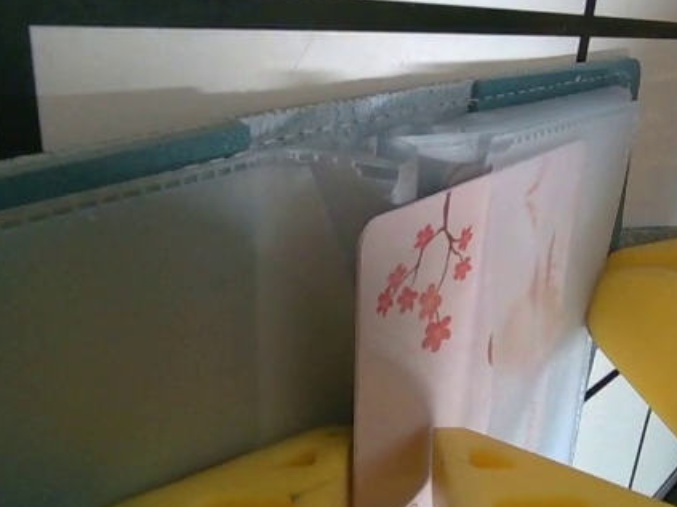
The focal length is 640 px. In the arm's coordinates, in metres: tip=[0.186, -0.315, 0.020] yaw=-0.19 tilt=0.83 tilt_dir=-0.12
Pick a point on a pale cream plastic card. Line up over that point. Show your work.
Pale cream plastic card: pixel (469, 303)
Where the gripper would land: (395, 456)
Error right in the picture ≈ 0.011 m
Error up in the picture ≈ 0.022 m
Picture right, in the arm's axes = (cos(yaw), sin(yaw)) = (cos(-0.19), sin(-0.19)) = (0.982, -0.189)
Picture up, in the arm's axes = (-sin(yaw), cos(yaw)) = (0.189, 0.982)
Move = error right × picture right + error up × picture up = 0.011 × (0.982, -0.189) + 0.022 × (0.189, 0.982) = (0.015, 0.020) m
Goal = tip + move = (0.186, -0.315) + (0.015, 0.020) = (0.201, -0.295) m
Distance to move = √(0.015² + 0.020²) = 0.025 m
Lined up already (within 0.02 m)? 0.025 ≥ 0.02, so no
